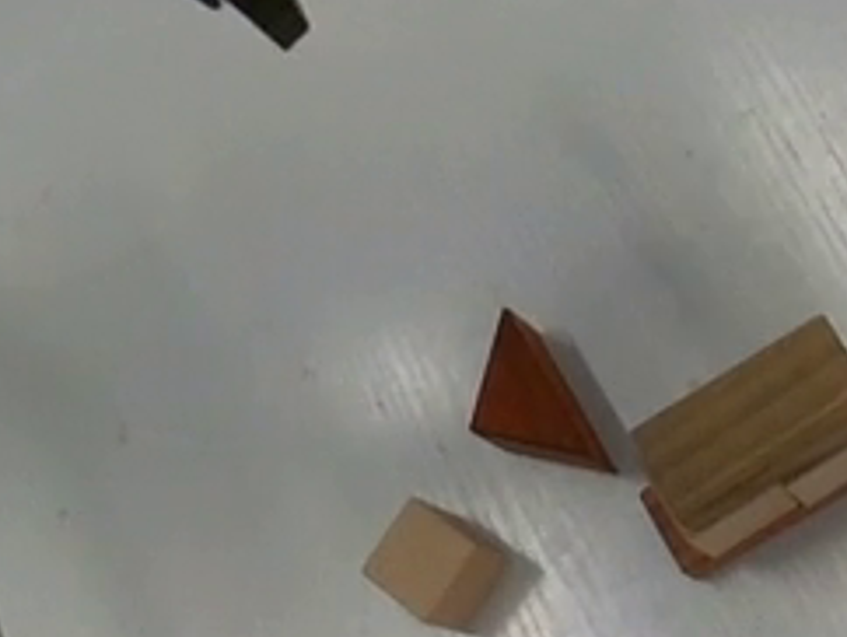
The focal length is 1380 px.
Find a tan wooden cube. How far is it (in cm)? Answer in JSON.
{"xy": [432, 565], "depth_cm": 43.0}
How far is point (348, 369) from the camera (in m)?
0.493
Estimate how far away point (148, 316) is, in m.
0.540
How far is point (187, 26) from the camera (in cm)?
55.9
